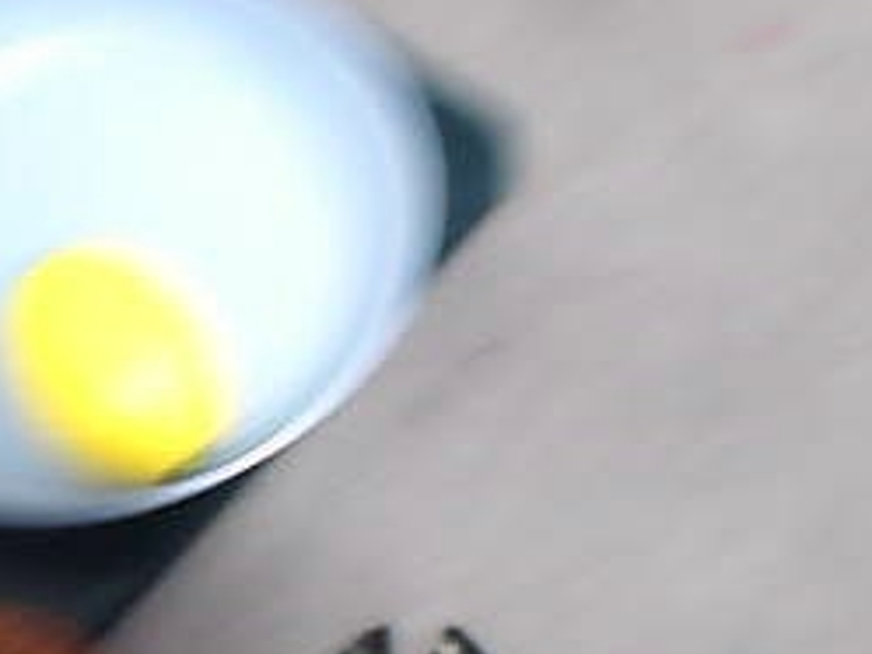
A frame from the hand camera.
Width across the lemon, please. (Unit: inches) -> Approximately 2.9 inches
what depth is the lemon at
(Unit: inches) -> Approximately 17.5 inches
